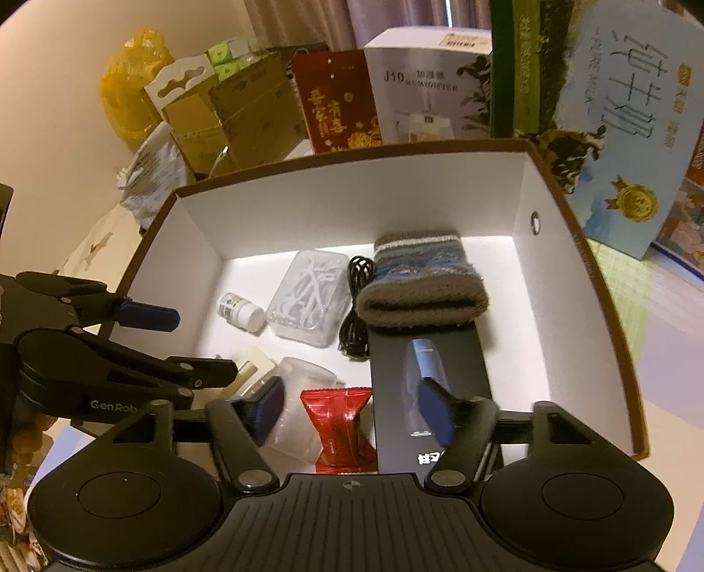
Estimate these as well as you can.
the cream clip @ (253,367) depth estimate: 26.2 centimeters.
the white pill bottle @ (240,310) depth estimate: 29.9 centimeters.
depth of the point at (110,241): 106.1 centimeters.
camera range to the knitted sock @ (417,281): 22.3 centimeters.
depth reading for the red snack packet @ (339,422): 21.3 centimeters.
